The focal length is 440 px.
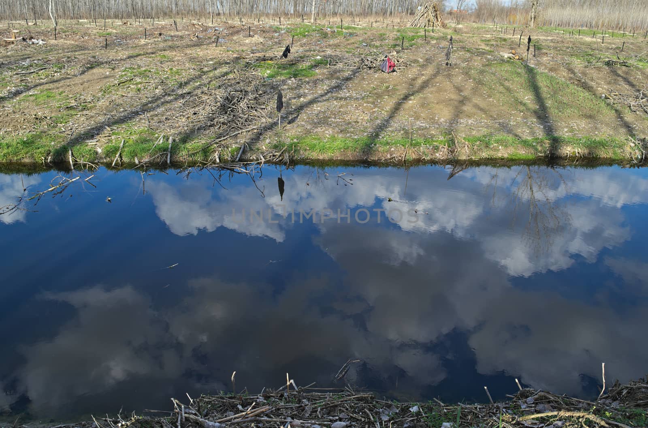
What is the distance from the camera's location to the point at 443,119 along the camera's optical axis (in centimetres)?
1902

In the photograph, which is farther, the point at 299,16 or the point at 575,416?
the point at 299,16

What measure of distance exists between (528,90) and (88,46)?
24482 mm

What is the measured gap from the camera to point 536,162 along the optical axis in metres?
16.9

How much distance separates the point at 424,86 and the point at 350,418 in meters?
19.8

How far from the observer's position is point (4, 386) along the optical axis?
6305 mm

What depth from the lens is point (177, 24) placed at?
33.2 meters

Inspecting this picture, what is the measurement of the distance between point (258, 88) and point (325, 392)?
680 inches

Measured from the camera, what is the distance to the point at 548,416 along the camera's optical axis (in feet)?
16.6

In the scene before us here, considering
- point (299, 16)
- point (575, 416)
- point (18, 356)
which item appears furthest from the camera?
point (299, 16)

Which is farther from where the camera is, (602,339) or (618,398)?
(602,339)

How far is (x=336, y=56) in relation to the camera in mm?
25922

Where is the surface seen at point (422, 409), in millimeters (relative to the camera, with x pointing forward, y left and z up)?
(5652, -1267, -2502)

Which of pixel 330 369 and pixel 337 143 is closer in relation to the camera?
pixel 330 369

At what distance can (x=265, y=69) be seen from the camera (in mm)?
23172

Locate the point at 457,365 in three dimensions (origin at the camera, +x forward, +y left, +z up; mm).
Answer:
(6855, -2072, -2359)

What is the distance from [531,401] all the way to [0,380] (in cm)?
744

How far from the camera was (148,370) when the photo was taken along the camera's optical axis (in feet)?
21.8

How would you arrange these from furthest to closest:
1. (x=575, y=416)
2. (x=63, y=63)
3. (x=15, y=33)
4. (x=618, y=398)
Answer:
(x=15, y=33) → (x=63, y=63) → (x=618, y=398) → (x=575, y=416)

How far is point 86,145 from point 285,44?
53.1ft

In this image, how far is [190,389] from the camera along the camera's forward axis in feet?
20.7

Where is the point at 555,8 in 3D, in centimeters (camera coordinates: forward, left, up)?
(4422, -2325, 2059)

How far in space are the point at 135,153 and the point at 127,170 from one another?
73 cm
